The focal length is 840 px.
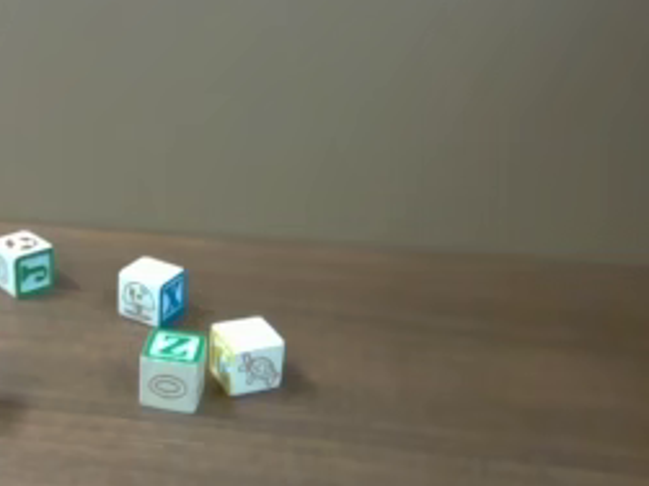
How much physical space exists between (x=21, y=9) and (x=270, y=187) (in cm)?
21.8

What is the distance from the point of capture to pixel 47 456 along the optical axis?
383 millimetres

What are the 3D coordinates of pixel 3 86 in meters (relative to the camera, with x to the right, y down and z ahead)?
(-0.230, -0.113, 0.578)

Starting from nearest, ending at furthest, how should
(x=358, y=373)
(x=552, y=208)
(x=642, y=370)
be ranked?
(x=358, y=373) → (x=642, y=370) → (x=552, y=208)

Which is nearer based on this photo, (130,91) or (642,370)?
(642,370)

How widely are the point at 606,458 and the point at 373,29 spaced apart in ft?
1.022

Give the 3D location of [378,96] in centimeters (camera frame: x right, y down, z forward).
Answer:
(3.6, -10.3, 60.8)

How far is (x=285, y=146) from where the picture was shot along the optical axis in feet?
2.024

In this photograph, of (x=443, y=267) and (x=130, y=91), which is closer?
(x=130, y=91)

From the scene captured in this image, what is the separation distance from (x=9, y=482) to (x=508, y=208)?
423 mm

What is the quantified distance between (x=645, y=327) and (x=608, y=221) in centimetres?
10.5

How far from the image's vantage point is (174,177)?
0.619m

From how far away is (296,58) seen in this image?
0.591m

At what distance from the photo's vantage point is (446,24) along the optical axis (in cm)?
59.1

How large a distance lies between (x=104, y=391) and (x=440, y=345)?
0.209 meters

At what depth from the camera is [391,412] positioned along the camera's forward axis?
0.455m

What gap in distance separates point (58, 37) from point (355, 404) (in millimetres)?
326

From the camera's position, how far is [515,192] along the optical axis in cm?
64.8

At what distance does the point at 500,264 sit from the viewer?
0.648 metres

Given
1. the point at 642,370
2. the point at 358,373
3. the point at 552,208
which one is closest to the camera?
the point at 358,373

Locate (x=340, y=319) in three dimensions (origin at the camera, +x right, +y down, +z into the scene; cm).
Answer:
(0.8, 4.9, 54.0)

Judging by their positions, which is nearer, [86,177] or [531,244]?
[86,177]

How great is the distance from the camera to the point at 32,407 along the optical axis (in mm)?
414
